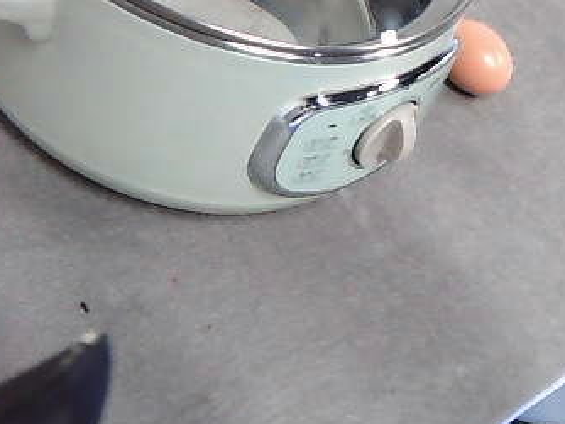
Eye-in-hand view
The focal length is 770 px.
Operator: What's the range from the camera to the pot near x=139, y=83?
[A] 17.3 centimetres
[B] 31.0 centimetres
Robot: B
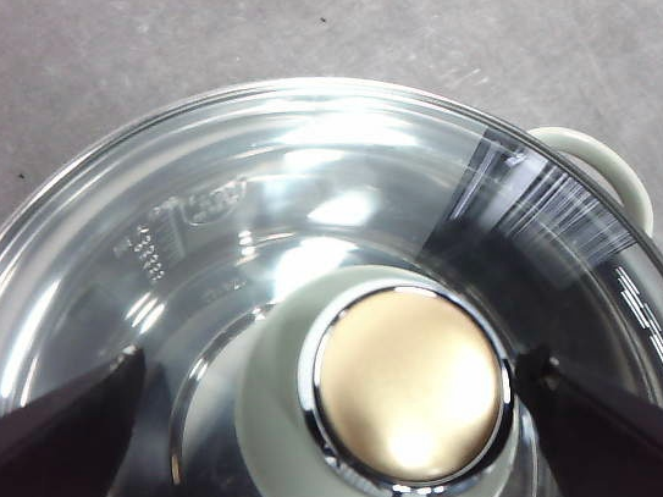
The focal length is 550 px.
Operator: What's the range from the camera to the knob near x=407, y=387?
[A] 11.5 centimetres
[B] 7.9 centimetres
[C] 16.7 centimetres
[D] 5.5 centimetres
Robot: A
